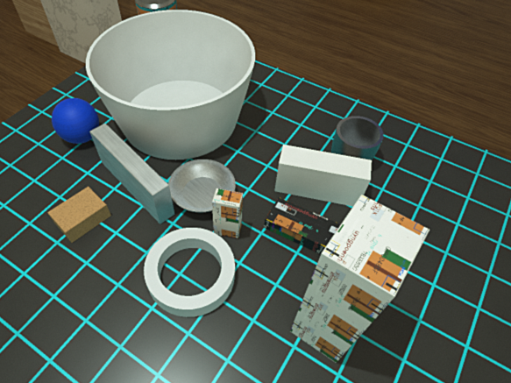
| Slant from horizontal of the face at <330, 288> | 90 deg |
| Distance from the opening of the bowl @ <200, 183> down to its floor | 18mm |
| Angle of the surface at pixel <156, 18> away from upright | 8 deg |
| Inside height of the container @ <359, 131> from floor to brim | 56mm |
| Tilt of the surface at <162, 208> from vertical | 0 deg |
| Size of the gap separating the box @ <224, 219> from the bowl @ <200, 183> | 5mm |
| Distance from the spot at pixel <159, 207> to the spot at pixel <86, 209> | 97mm |
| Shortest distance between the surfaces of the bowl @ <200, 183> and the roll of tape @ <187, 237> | 25mm |
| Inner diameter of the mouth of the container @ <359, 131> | 55mm |
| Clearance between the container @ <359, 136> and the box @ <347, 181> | 21mm |
